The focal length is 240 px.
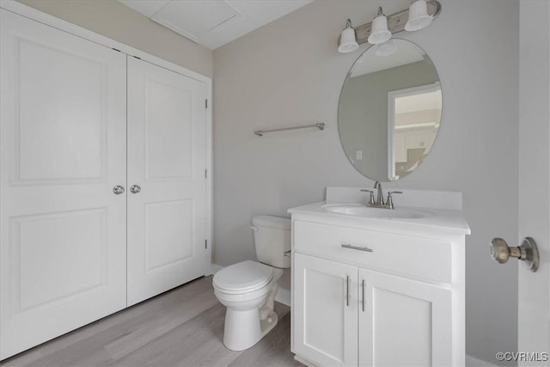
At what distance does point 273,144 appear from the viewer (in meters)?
2.00

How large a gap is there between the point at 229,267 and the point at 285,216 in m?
0.58

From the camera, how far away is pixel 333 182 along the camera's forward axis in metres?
1.69

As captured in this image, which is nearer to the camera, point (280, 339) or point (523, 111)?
point (523, 111)

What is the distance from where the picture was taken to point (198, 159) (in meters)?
2.35

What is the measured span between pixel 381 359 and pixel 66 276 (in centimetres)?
189

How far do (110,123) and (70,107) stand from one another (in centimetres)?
24

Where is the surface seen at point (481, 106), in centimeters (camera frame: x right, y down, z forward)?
(104, -39, 123)

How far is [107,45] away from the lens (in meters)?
1.73

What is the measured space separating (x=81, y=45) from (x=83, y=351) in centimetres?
192

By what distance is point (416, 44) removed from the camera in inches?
54.8

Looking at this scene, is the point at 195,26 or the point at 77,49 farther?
the point at 195,26

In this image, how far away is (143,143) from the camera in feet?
6.38

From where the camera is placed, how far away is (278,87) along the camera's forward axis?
197 centimetres

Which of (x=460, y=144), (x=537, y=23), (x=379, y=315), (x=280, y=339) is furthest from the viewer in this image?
(x=280, y=339)

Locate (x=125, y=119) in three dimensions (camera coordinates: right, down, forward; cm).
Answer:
(-113, -48, 183)

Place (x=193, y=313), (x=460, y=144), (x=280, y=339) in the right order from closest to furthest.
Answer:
(x=460, y=144), (x=280, y=339), (x=193, y=313)

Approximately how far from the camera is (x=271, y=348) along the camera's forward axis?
4.84 feet

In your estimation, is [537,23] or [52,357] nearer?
[537,23]

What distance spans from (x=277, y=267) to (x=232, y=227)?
2.49 feet

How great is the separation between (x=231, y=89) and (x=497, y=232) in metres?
2.18

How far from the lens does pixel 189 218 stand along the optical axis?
229 centimetres

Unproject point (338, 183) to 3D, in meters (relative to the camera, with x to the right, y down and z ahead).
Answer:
(0.43, 0.00, 1.67)
